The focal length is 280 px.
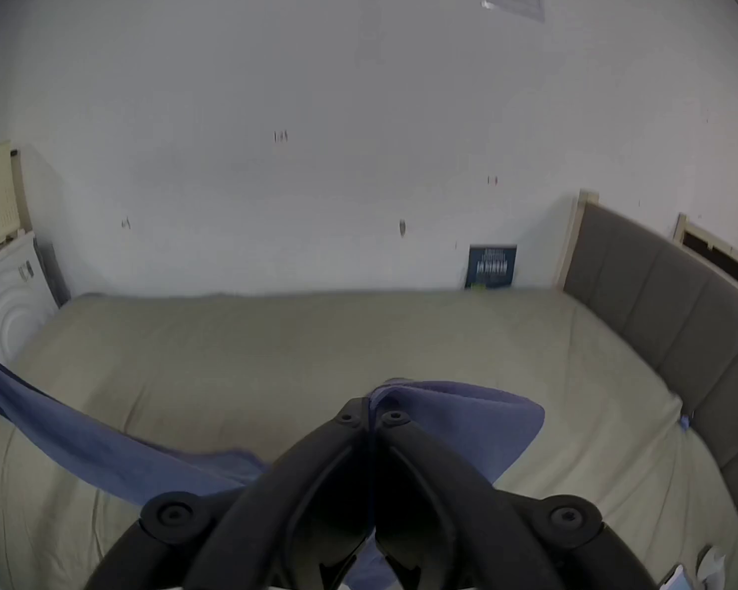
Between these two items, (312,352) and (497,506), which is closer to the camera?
(497,506)

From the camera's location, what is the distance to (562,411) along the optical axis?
1.372 ft

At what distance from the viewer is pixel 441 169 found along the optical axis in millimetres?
731

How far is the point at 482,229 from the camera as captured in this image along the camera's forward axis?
827 millimetres

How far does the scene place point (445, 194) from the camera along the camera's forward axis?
2.528 ft

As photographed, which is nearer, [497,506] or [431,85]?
[497,506]

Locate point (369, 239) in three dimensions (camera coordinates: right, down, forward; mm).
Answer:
(2, -165, 833)

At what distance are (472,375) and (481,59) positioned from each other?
821mm

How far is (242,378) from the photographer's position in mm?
538

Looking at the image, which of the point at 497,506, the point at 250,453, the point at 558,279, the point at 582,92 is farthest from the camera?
the point at 558,279

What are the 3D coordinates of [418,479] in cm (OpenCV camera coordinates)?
(1.3, 5.0, 6.5)

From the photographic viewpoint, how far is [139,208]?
731 mm

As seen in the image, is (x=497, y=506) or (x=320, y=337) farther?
(x=320, y=337)

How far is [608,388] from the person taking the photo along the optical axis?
1.404ft

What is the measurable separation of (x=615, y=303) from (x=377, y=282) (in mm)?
724

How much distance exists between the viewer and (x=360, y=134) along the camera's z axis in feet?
2.222

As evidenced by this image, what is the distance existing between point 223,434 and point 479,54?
42.44 inches

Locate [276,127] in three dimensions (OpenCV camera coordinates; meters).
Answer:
(-0.256, -0.452, 0.654)

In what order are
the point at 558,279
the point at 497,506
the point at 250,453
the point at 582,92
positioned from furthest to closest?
the point at 558,279 > the point at 582,92 > the point at 250,453 > the point at 497,506

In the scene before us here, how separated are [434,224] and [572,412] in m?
0.622

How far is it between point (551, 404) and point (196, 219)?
104.8cm

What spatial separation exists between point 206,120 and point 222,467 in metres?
0.846

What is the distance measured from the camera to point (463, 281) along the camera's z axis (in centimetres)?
91.6
